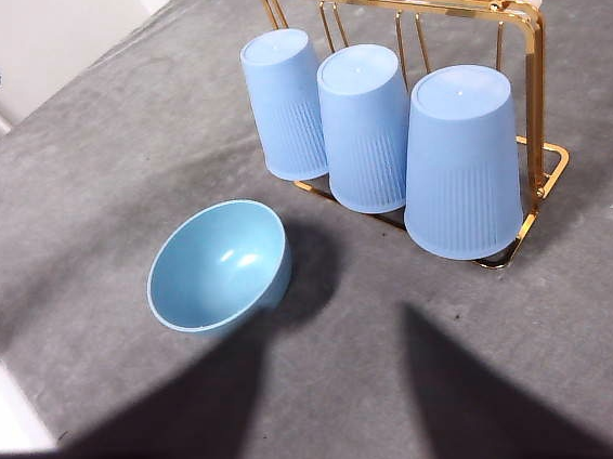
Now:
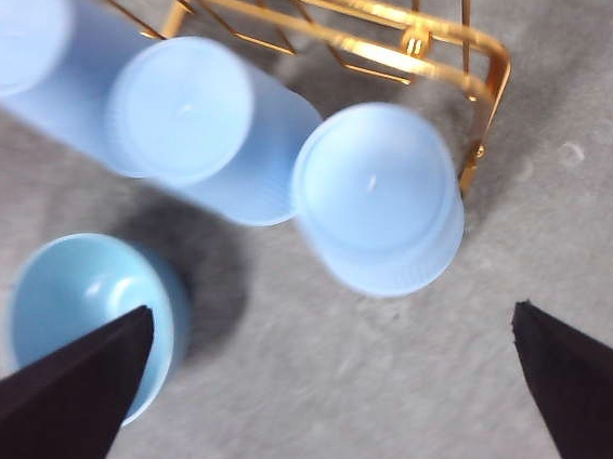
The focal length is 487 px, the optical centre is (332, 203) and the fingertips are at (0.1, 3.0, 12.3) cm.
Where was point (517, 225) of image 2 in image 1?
[569, 257]
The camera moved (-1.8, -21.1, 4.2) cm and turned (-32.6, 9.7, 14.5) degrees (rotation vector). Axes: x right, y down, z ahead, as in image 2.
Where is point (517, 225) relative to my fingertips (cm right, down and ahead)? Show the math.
Match in image 1: (569, 257)
Lens distortion: small
Without the rotation = (569, 257) rotated by (32.6, -9.7, -14.5) degrees = (467, -87)
Parallax in y = -87 - 225 = -312 px
Pixels from centre = -87 - 203 = -290 px
Depth = (focal length * move down - pixels from centre * move ahead) / parallax = (487 * (-21.1) - (-290) * 4.2) / (-312) = (-10275.7 - (-1218)) / (-312) = -9057.7 / (-312) = 29.0 cm
Right of the camera = (x - centre x) * depth / focal length = (517 - 332) * 29.0 / 487 = 11.0 cm
Down from the camera = (y - centre y) * depth / focal length = (225 - 203) * 29.0 / 487 = 1.3 cm
From the fingertips = (right, down, depth) - fingertips = (11.0, 1.3, 29.0) - (0.1, 3.0, 12.3) = (10.9, -1.7, 16.7) cm
Between the fingers? no
